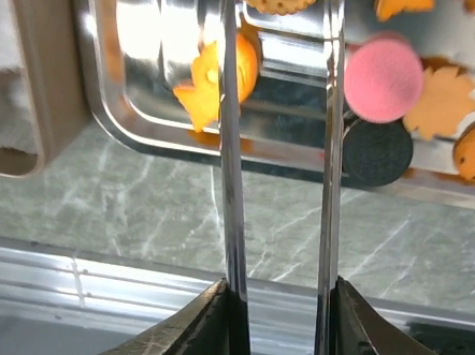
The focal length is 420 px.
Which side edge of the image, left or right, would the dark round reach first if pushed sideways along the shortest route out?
Right.
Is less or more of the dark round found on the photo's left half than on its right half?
Less.
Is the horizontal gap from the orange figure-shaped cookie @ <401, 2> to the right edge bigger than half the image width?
No.
